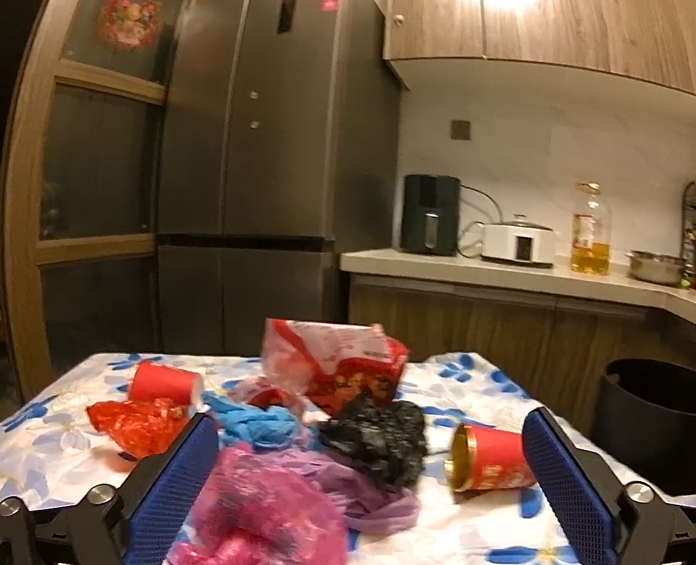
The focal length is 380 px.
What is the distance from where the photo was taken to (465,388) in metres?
0.589

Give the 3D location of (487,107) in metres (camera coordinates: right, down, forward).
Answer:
(0.587, -0.771, 1.439)

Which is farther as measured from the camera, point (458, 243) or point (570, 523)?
point (458, 243)

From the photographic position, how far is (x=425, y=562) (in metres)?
0.226

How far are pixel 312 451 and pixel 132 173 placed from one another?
4.519ft

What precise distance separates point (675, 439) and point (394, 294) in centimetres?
87.0

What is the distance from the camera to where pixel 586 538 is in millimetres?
57

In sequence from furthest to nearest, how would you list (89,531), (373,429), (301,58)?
(301,58) → (373,429) → (89,531)

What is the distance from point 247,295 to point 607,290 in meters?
1.055

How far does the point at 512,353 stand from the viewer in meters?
0.994

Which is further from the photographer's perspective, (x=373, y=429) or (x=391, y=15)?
(x=391, y=15)

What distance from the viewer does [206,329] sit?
4.047 feet

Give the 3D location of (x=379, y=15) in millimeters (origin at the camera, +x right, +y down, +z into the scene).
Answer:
(100, -1031, 1188)

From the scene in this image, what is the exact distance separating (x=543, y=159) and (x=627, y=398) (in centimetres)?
130.8

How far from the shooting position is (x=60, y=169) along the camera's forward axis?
3.067 feet

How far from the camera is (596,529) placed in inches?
2.12

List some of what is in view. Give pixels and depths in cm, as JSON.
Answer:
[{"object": "blue bag", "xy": [257, 422], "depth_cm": 31.6}, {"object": "purple bag", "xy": [369, 494], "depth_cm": 26.3}, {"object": "red paper cup", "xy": [490, 463], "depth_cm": 28.2}, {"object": "black bag", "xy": [375, 438], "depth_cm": 28.2}, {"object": "crumpled pink bag", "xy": [269, 525], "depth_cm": 19.2}, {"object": "fridge", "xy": [263, 165], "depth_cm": 107.1}]

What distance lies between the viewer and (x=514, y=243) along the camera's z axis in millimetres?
1167
